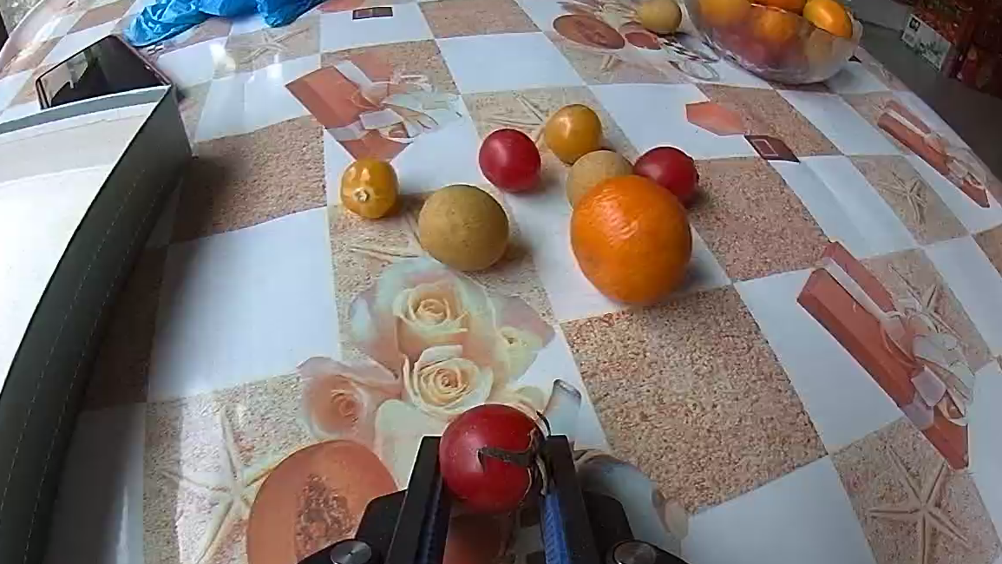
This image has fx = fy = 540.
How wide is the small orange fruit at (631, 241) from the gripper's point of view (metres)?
About 0.034 m
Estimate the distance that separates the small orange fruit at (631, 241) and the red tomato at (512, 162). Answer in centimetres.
About 5.9 cm
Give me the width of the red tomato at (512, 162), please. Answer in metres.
About 0.021 m
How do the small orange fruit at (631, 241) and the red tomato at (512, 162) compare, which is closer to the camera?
The small orange fruit
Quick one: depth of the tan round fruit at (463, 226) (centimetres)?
About 15.2 cm
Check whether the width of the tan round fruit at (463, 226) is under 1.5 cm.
No
